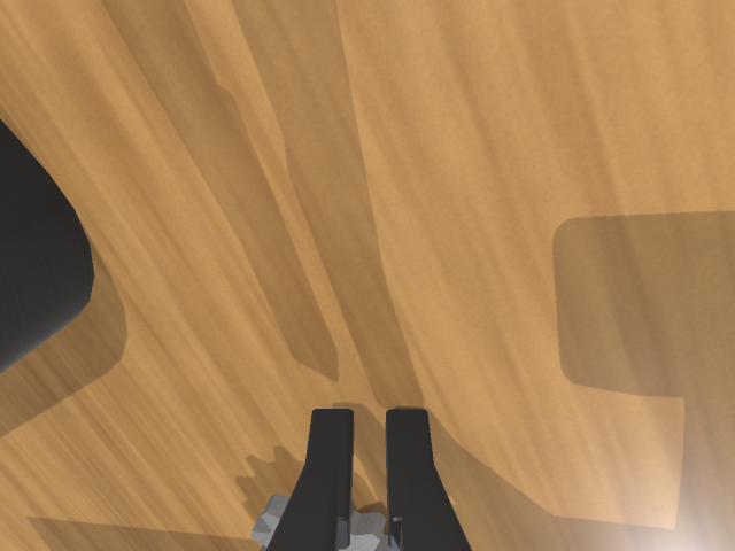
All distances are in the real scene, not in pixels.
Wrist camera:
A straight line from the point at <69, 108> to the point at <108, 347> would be 2.6 inches long.
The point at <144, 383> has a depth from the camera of 5.9 inches.
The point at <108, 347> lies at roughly 5.8 inches from the camera.
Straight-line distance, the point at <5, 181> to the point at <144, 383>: 2.5 inches.
